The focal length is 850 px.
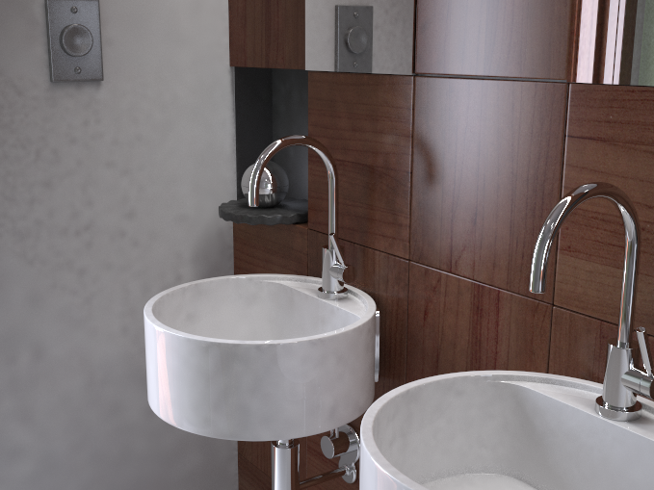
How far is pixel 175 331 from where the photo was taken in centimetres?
138

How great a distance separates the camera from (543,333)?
1272 millimetres

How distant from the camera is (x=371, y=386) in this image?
1503 millimetres

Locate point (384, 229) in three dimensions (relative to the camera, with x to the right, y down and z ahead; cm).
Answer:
(10, -3, 155)

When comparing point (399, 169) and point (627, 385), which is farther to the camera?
point (399, 169)

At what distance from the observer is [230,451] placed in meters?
2.13

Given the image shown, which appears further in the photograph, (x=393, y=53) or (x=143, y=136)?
(x=143, y=136)

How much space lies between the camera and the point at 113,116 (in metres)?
1.79

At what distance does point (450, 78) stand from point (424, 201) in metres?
0.21

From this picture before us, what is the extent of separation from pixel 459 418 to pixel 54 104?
103 cm

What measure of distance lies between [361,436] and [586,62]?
0.57 meters

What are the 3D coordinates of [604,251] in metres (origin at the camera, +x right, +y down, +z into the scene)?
(0.37, 0.01, 1.17)

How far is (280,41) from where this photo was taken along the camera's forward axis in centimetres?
174

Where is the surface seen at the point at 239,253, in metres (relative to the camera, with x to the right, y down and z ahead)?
(-0.21, 0.02, 2.00)

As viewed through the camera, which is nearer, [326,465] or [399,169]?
[399,169]

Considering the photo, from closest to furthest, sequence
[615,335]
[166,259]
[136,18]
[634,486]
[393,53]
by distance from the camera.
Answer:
1. [634,486]
2. [615,335]
3. [393,53]
4. [136,18]
5. [166,259]

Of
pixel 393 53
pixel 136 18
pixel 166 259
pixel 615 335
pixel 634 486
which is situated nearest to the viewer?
pixel 634 486

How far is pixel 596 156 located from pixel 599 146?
13mm

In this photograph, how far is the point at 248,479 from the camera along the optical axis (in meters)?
2.12

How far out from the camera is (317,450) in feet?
6.00

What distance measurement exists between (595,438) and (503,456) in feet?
0.55

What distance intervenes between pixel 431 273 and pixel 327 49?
48 cm

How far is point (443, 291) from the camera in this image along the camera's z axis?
4.72ft
